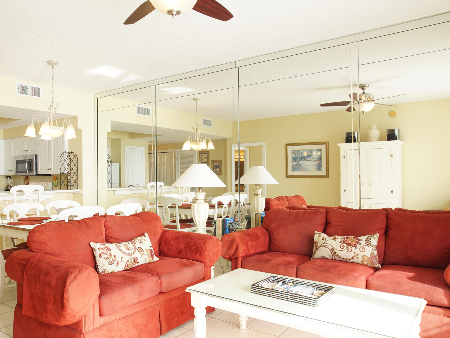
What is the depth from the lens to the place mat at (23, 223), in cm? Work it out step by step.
Edges: (6, 223), (44, 222)
Physical size across the line of sight ≈ 41.4 cm
Size in the image = √((44 − 6)² + (223 − 222)²) = 38 px
Focal length ≈ 360 px
Depth = focal length × physical size ÷ size in the image = 360 × 41.4 ÷ 38 = 392.2 cm
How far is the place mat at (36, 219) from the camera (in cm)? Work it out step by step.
Edges: (17, 219), (51, 218)
Physical size across the line of sight ≈ 41.9 cm
Size in the image = √((51 − 17)² + (219 − 218)²) = 34 px
Depth = focal length × physical size ÷ size in the image = 360 × 41.9 ÷ 34 = 443.6 cm
